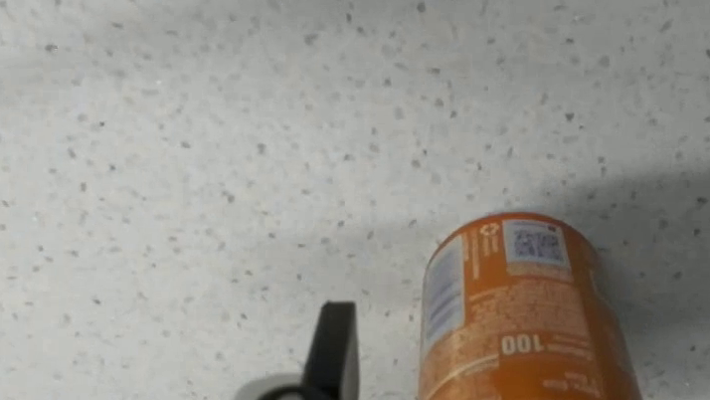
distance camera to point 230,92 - 20.7 centimeters.
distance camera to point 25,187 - 23.0 centimeters.
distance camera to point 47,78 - 21.1 centimeters.
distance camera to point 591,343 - 16.7 centimeters.
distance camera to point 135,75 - 20.8 centimeters.
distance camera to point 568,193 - 21.2 centimeters.
